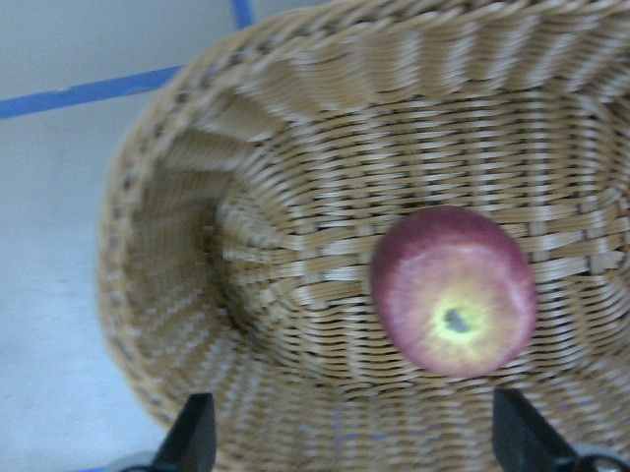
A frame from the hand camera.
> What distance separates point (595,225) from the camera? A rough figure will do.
About 25 cm
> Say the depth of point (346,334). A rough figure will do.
About 26 cm
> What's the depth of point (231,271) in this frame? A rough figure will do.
About 26 cm
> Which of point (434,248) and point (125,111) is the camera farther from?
Point (125,111)
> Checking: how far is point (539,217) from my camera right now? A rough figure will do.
About 25 cm
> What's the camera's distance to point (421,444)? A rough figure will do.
About 25 cm
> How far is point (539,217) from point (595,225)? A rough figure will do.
About 3 cm
